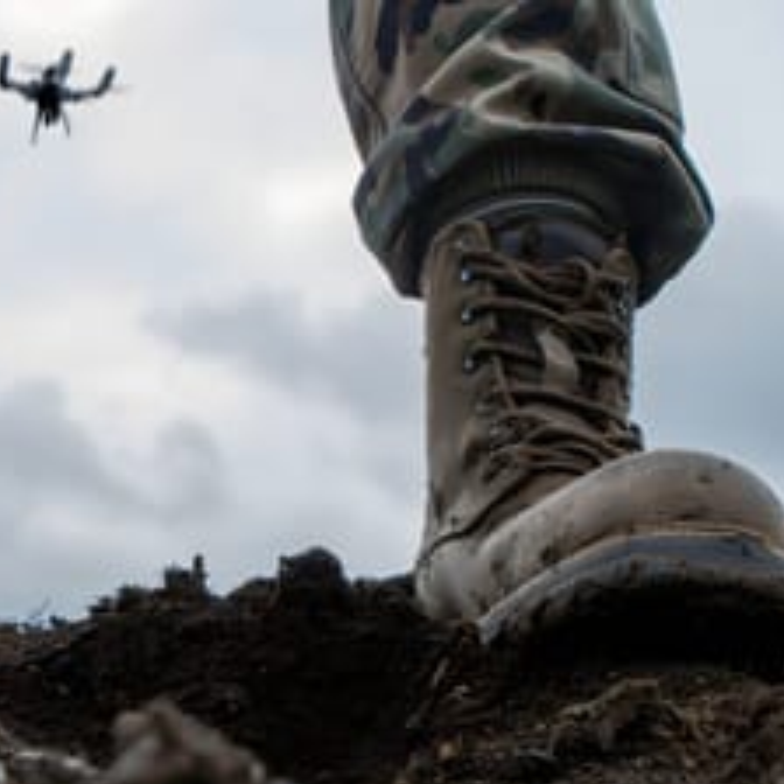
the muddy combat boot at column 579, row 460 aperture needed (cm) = 11
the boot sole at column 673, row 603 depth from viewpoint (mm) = 970
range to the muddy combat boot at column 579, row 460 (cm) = 109
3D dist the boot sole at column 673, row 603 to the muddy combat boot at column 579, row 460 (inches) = 5
